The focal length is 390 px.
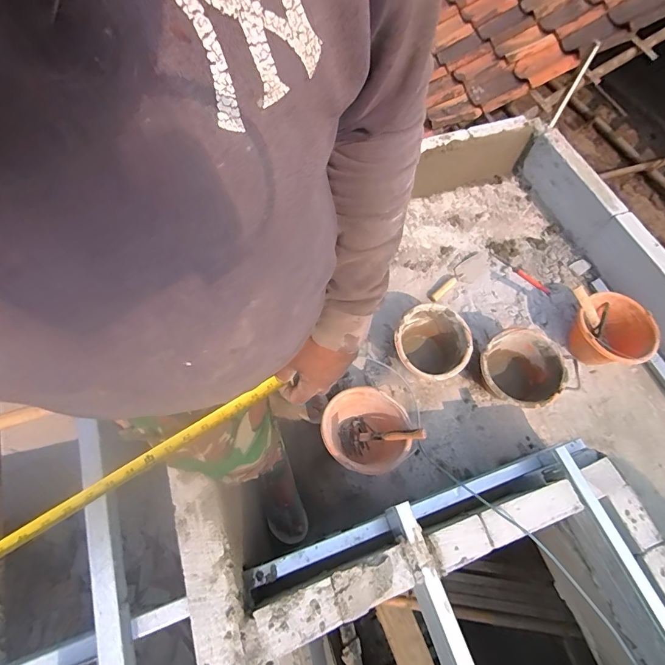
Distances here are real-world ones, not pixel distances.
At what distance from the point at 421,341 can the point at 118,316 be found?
1347 millimetres

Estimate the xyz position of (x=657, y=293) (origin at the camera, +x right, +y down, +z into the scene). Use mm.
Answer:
(1176, -140, 1415)

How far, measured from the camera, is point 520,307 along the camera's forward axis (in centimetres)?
153.3

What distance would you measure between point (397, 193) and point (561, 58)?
2434 mm

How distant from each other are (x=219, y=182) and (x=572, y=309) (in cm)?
167.6

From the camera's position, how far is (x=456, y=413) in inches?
53.32

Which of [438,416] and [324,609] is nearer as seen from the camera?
[324,609]

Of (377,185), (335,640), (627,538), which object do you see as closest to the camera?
(377,185)

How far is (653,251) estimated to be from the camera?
1.393 meters

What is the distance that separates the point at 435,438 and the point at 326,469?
378 millimetres

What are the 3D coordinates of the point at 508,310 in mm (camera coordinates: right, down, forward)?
(684, -86, 1520)

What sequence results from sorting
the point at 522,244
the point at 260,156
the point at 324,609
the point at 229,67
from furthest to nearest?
the point at 522,244 → the point at 324,609 → the point at 260,156 → the point at 229,67

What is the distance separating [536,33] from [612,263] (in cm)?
151.4

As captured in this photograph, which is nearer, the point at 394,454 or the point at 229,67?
the point at 229,67

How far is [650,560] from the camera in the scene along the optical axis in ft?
3.082

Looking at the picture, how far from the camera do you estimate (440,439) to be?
1310 mm

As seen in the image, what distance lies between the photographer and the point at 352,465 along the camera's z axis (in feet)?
3.606

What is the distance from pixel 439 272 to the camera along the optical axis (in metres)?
1.601

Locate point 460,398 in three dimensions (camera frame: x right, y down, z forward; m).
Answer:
(0.450, 0.232, 1.376)

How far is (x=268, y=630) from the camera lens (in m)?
0.657

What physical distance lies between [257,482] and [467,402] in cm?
75.6

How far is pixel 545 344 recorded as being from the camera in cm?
127.9

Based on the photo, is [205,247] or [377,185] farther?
[377,185]
